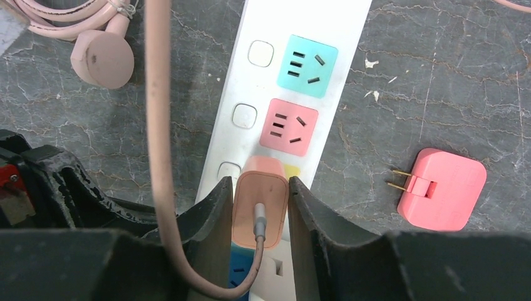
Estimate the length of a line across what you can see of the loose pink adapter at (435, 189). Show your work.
Physical size ≈ 6.0 cm
Edge pixels: (406, 181), (476, 202)
Apparent size = sqrt((476 - 406)^2 + (202 - 181)^2) = 73 px
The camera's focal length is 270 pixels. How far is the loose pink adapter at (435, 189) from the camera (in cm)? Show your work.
Depth = focal length * physical size / apparent size = 270 * 6.0 / 73 = 22.2 cm
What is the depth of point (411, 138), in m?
0.224
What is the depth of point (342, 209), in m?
0.234
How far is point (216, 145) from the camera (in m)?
0.186
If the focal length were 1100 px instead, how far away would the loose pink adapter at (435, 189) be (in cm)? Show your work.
Depth = focal length * physical size / apparent size = 1100 * 6.0 / 73 = 90.4 cm
